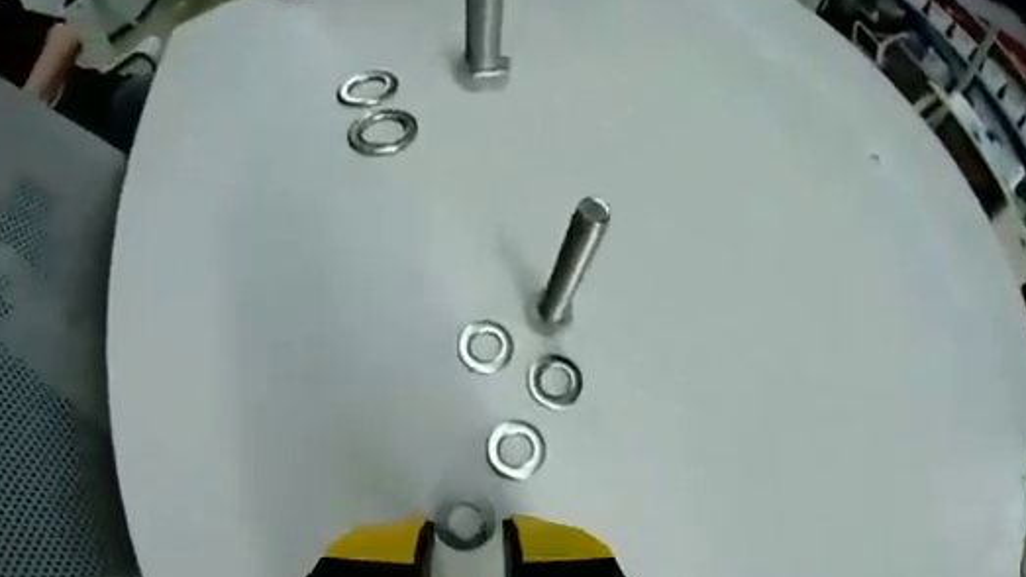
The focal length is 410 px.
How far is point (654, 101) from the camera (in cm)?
20.4
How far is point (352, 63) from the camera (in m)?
0.22
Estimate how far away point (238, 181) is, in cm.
18.3
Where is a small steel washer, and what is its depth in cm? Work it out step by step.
Location: (509, 430)
Edges: (515, 420), (515, 479)
Apparent span = 479 - 420 = 59 px
Real span ≈ 2.0 cm
Depth = focal length · real span / apparent span = 410 · 2.0 / 59 = 13.9 cm
